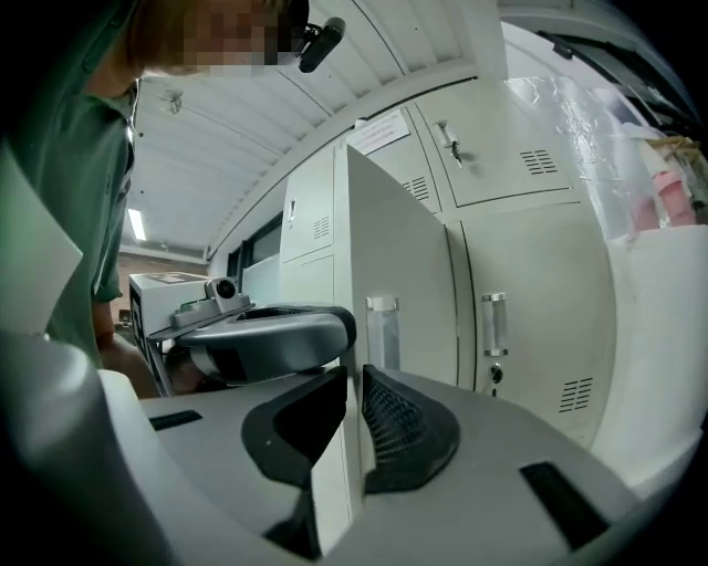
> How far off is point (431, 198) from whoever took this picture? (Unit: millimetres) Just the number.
320
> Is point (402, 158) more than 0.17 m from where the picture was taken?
Yes
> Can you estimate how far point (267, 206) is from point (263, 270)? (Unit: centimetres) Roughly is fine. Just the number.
91
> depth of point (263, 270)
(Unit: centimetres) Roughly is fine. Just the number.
227
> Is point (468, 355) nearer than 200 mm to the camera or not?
No
